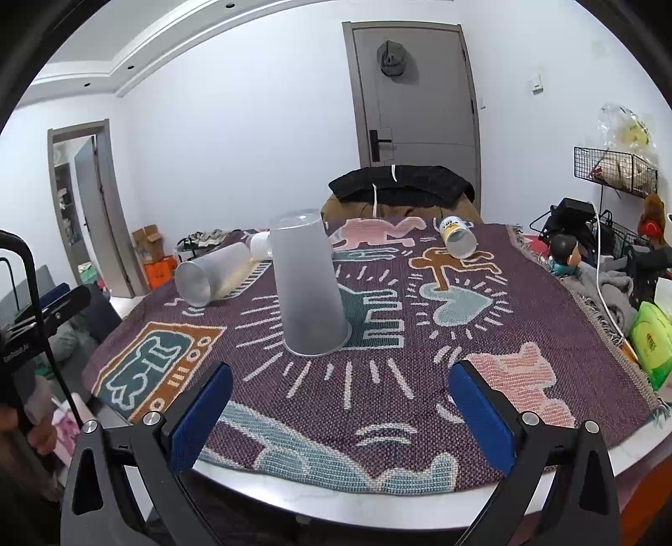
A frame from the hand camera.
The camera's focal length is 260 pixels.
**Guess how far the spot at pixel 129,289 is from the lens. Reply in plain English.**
The range from the camera to the spot at pixel 129,289 is 7.4 ft.

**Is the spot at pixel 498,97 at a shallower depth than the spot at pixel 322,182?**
yes

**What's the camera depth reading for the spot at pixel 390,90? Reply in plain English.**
The spot at pixel 390,90 sits 4.5 ft from the camera.

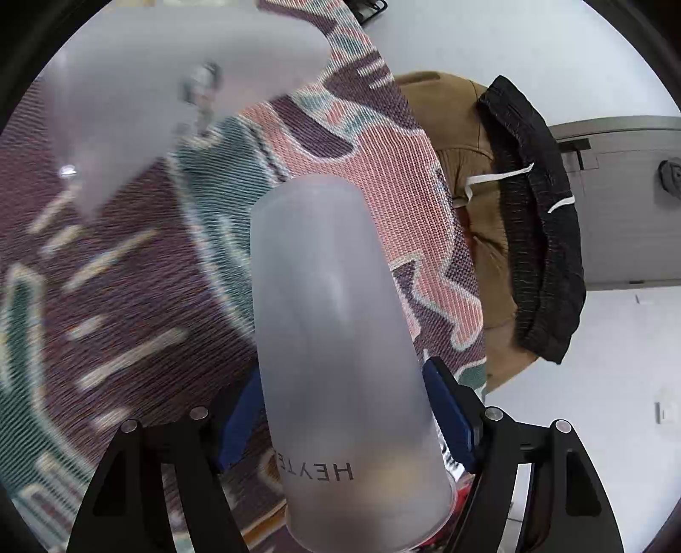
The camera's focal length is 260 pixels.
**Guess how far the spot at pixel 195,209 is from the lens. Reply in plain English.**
The range from the camera to the spot at pixel 195,209 is 0.4 ft.

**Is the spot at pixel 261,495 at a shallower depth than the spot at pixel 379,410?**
no

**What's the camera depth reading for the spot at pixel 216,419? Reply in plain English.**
The spot at pixel 216,419 sits 0.2 ft from the camera.

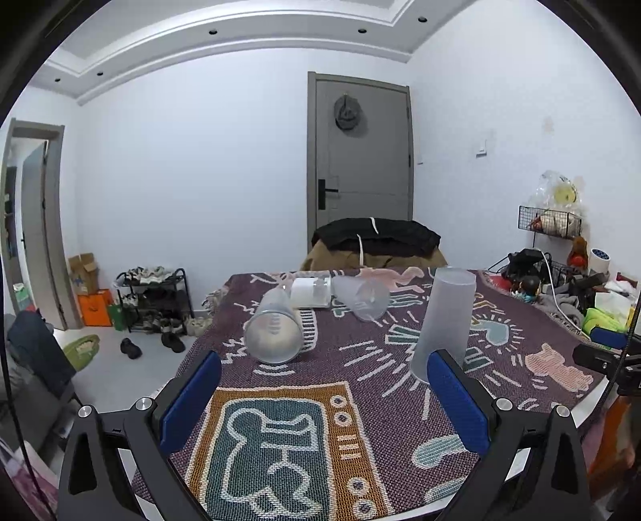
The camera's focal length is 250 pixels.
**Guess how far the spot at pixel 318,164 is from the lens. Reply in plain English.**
The range from the camera to the spot at pixel 318,164 is 5.7 ft.

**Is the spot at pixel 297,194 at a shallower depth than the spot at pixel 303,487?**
no

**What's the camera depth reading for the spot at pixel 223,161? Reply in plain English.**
The spot at pixel 223,161 sits 5.2 ft from the camera.

